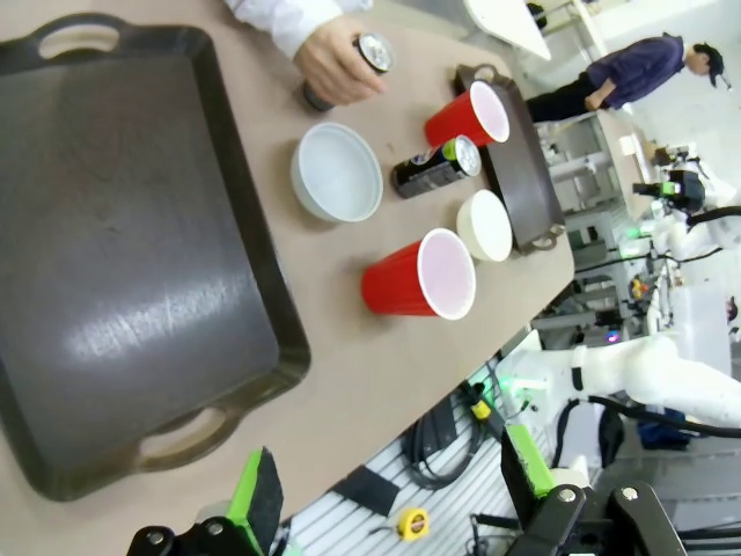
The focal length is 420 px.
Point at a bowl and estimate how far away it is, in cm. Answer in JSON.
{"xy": [336, 170], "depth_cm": 47.7}
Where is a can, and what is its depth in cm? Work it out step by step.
Pixel: (435, 168)
Edge pixels: (429, 151), (441, 186)
Size in pixels = √((441 - 429)² + (186 - 151)²) = 37 px
Actual size ≈ 4.7 cm
Distance = focal length · actual size / size in pixels = 420 · 4.7 / 37 = 53.4 cm
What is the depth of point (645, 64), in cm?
157.0
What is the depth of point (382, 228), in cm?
53.6
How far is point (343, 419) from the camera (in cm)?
44.8
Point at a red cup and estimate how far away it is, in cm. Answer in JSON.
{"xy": [477, 115], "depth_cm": 55.2}
